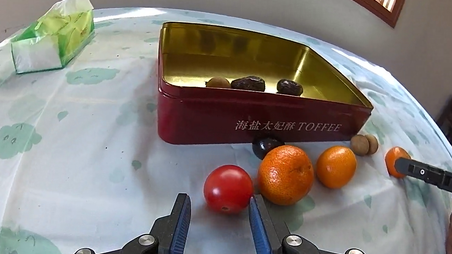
Ranking the red tomato and the green tissue pack by depth, the farther comes out as the green tissue pack.
The real-world width of the red tomato is close to 3.0 cm.
Measured in 3D, the distance from the dark plum at (265, 145) to the red toffee tin at (251, 121) is 2.2 cm.
The green tissue pack at (54, 45) and the red tomato at (228, 188) are 27.2 cm apart.
